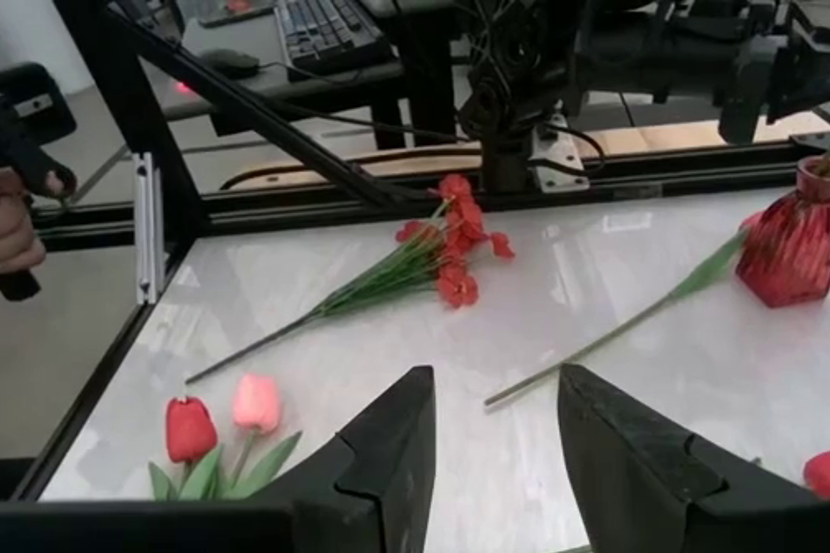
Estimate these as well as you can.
Input: Does a 80 mm opening suffice to grasp the pink tulip at (259, 406) across its width? Answer yes or no.
Output: yes
Input: The pink tulip at (259, 406) from the green leaf at (197, 487), distance, in millimetres? Leave out the unit.
Output: 66
